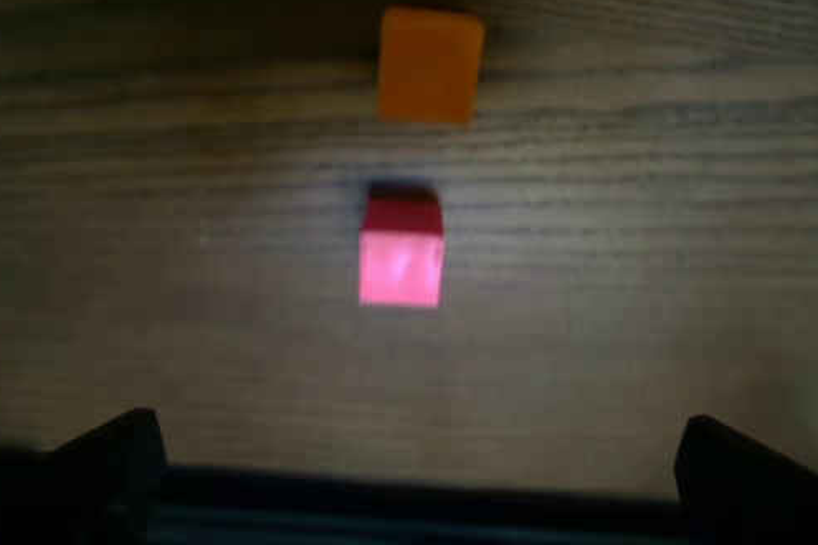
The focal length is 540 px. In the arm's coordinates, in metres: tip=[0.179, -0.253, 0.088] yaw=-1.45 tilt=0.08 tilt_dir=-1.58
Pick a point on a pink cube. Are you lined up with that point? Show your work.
Pink cube: at (400, 240)
Spot straight below the gripper: (409, 258)
Error right in the image ≈ -0.002 m
Error up in the image ≈ 0.006 m
Image right, in the arm's axes = (cos(yaw), sin(yaw)) = (cos(-1.45), sin(-1.45)) = (0.121, -0.993)
Image up, in the arm's axes = (-sin(yaw), cos(yaw)) = (0.993, 0.121)
Move = error right * image right + error up * image up = -0.002 * (0.121, -0.993) + 0.006 * (0.993, 0.121) = (0.006, 0.003) m
Goal = tip + move = (0.179, -0.253) + (0.006, 0.003) = (0.185, -0.250) m
Distance to move = sqrt(0.006^2 + 0.003^2) = 0.007 m
Lined up (within 0.02 m)? 0.007 < 0.02, so yes
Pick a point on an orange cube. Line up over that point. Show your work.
Orange cube: at (430, 38)
Spot straight below the gripper: (409, 258)
Error right in the image ≈ 0.006 m
Error up in the image ≈ 0.062 m
Image right, in the arm's axes = (cos(yaw), sin(yaw)) = (cos(-1.45), sin(-1.45)) = (0.121, -0.993)
Image up, in the arm's axes = (-sin(yaw), cos(yaw)) = (0.993, 0.121)
Move = error right * image right + error up * image up = 0.006 * (0.121, -0.993) + 0.062 * (0.993, 0.121) = (0.062, 0.002) m
Goal = tip + move = (0.179, -0.253) + (0.062, 0.002) = (0.241, -0.251) m
Distance to move = sqrt(0.062^2 + 0.002^2) = 0.062 m
Lined up to begin with (within 0.02 m)? 0.062 >= 0.02, so no
